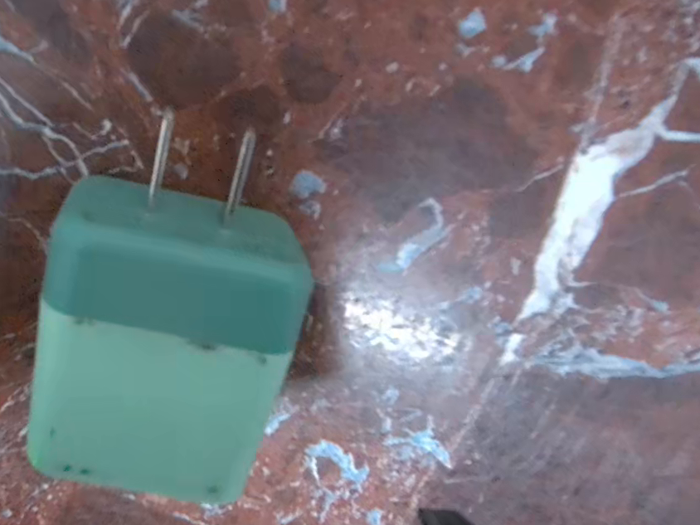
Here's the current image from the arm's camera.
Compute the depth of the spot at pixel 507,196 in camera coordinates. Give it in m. 0.121 m from the camera.
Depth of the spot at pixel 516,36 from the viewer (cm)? Estimated at 10.9 cm.
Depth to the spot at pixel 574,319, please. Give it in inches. Close to 5.4 in.
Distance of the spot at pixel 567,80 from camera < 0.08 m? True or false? false
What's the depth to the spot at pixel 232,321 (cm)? 8.4 cm, roughly.
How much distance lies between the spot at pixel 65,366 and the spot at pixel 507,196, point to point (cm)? I get 8.7 cm.
